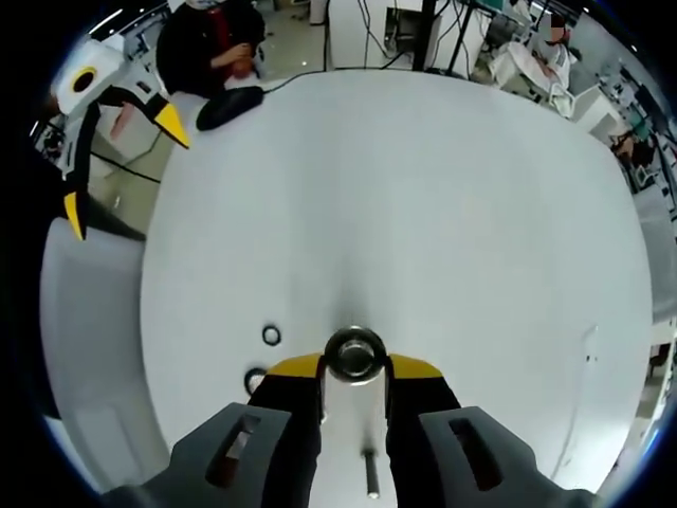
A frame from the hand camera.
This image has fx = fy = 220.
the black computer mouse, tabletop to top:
3.4 centimetres
